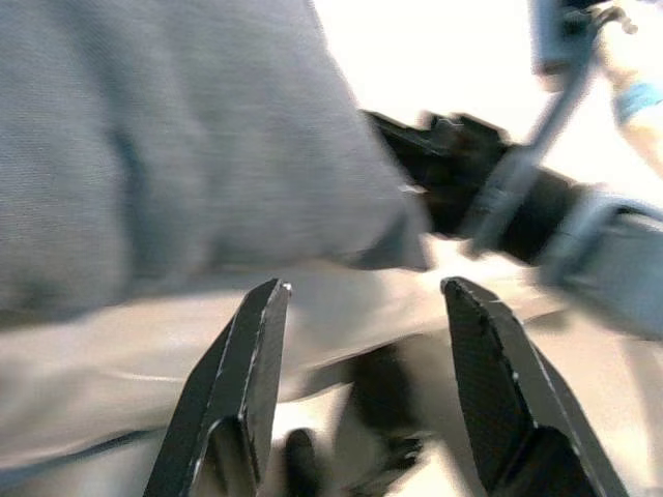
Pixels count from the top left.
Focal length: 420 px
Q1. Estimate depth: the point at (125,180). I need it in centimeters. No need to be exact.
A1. 14

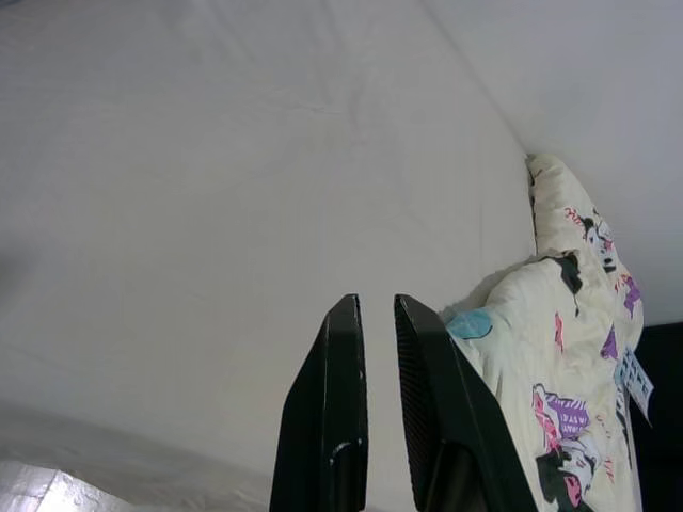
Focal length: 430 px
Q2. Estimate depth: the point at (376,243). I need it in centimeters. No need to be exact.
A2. 49

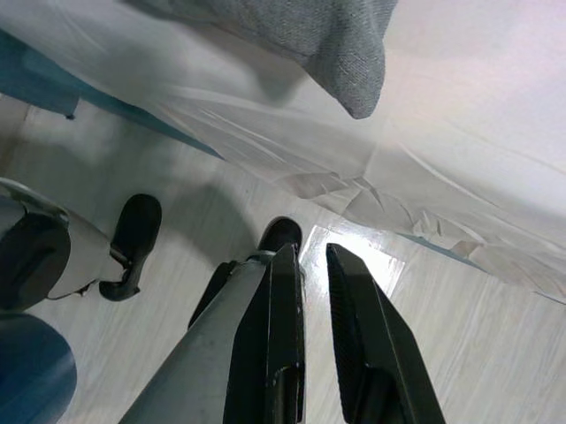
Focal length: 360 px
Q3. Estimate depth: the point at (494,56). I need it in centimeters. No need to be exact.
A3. 21

